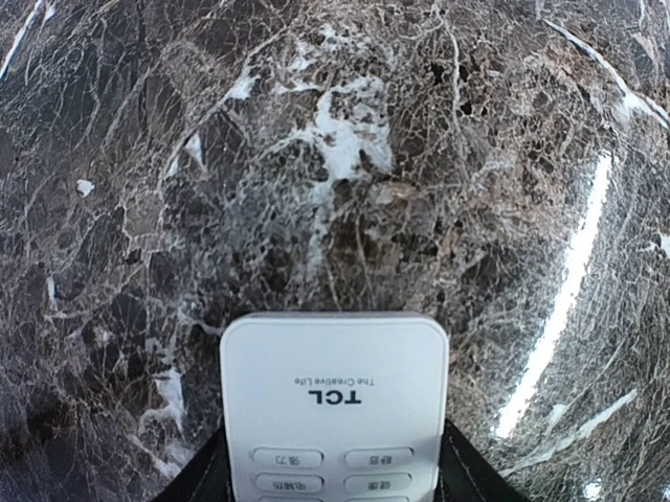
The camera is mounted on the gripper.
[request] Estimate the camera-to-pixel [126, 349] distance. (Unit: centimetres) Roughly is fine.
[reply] 10
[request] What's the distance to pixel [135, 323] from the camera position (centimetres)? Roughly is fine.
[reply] 10
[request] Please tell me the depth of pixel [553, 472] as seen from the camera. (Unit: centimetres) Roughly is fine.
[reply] 9
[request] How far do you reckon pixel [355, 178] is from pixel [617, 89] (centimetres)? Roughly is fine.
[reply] 11
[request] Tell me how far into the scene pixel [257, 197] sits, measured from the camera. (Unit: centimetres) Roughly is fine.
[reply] 10
